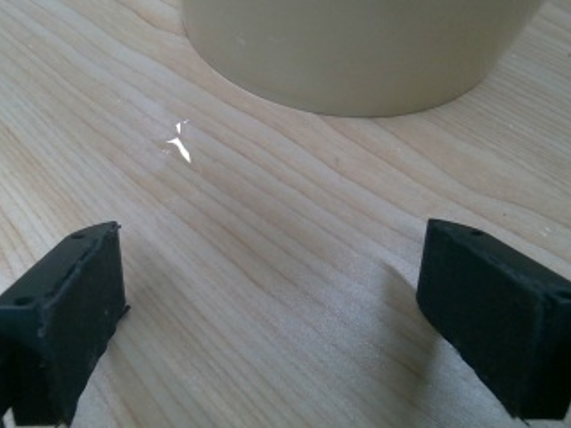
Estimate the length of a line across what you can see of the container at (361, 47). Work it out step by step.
Actual span: about 10.2 cm
Edges: (202, 58), (500, 58)
Apparent span = 500 - 202 = 298 px
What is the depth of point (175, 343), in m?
0.098
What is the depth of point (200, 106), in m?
0.136
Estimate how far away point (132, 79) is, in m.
0.142
